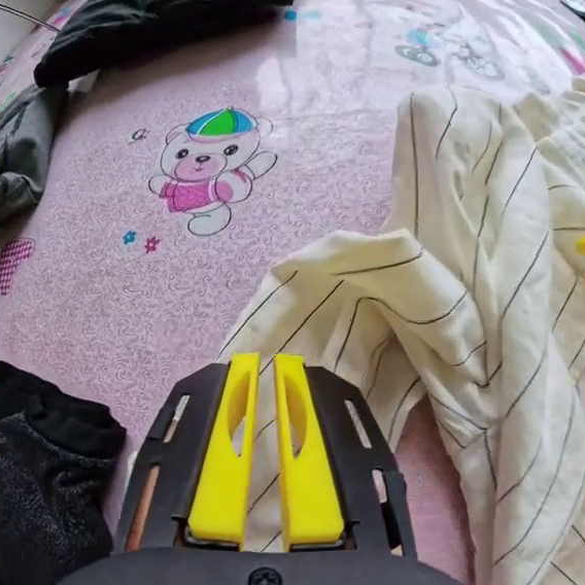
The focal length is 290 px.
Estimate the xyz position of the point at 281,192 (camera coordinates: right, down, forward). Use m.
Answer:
(-0.006, -0.071, 0.201)

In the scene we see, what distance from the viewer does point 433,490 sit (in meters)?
0.139

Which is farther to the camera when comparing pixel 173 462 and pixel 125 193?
pixel 125 193

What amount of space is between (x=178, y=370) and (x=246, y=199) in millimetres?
128

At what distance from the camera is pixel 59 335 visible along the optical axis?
0.202 metres

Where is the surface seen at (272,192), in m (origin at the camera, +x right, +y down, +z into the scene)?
(-0.013, -0.071, 0.202)

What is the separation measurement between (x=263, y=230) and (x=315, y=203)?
0.039m

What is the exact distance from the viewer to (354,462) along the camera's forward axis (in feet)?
0.230

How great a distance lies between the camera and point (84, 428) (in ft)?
0.462

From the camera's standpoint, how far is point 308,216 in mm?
193

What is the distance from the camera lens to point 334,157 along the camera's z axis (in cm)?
20.4

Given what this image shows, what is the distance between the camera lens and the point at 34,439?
14.0 centimetres

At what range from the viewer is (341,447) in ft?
0.245

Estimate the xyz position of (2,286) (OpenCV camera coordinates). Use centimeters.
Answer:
(-33.3, -3.1, 23.4)

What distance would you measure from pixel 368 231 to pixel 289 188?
0.200 ft

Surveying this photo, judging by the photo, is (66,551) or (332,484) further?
(66,551)

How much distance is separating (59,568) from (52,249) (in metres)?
0.288

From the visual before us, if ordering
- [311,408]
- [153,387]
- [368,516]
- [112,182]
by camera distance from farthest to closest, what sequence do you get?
[112,182]
[153,387]
[311,408]
[368,516]

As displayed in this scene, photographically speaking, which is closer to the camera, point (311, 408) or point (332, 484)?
point (332, 484)

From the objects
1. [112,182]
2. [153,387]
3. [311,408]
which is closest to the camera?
[311,408]

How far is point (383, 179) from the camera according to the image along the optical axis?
0.635ft

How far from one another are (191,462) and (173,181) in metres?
0.216

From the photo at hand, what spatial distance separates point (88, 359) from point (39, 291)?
10.5cm
